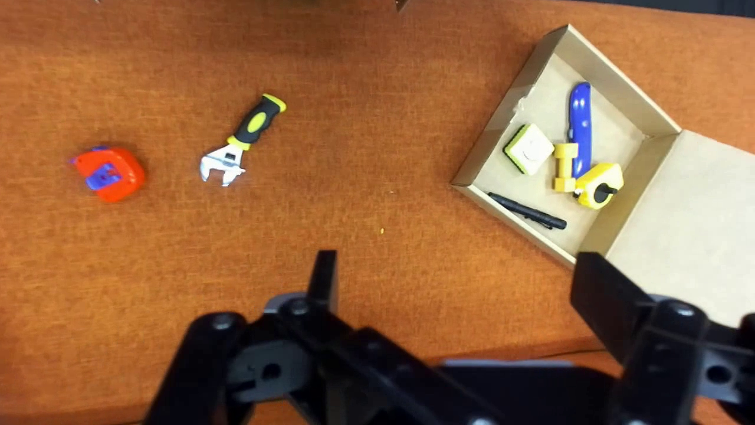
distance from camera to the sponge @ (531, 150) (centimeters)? approx. 59.8 cm
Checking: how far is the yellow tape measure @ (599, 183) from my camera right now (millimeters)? approx. 619 mm
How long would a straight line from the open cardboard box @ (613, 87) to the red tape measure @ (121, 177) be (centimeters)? approx. 63.6 cm
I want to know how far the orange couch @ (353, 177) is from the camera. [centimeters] approx. 56.3 cm
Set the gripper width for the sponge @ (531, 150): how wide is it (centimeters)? approx. 5.6 cm
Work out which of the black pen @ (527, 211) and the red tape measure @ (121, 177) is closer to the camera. the red tape measure
